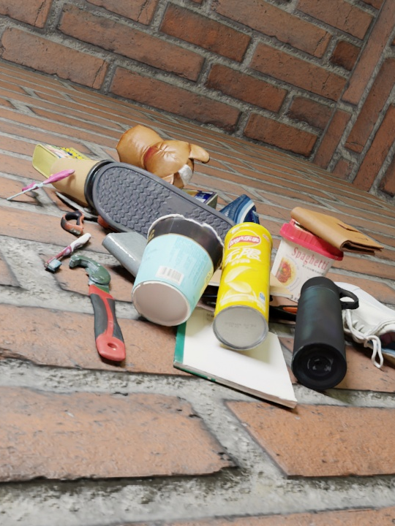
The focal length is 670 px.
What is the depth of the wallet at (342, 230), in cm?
114.1
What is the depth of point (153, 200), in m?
1.093
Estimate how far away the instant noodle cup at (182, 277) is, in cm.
87.3
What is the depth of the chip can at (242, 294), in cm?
91.0
